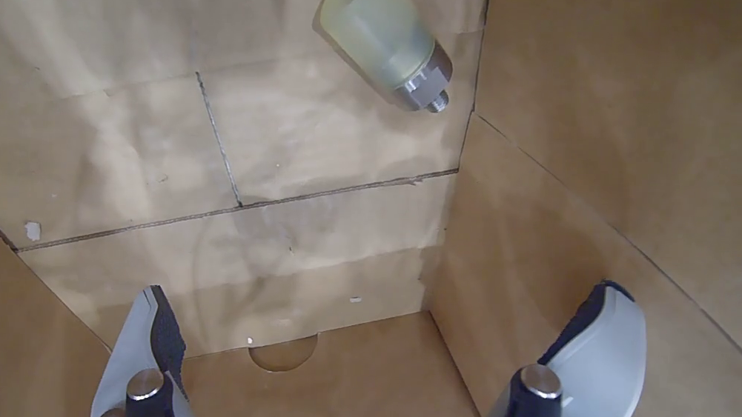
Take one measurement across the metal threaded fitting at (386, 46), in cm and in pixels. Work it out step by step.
Actual span: about 2.9 cm
Edge pixels: (359, 71), (419, 17)
Span in the image = sqrt((419 - 359)^2 + (71 - 17)^2) = 81 px
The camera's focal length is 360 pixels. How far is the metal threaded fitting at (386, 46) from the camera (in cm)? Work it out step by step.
Depth = focal length * actual span / span in the image = 360 * 2.9 / 81 = 12.9 cm
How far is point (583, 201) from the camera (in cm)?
11.0
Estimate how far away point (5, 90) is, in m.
0.121
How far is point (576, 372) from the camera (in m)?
0.076
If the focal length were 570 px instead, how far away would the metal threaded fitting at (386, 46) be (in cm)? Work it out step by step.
Depth = focal length * actual span / span in the image = 570 * 2.9 / 81 = 20.4 cm
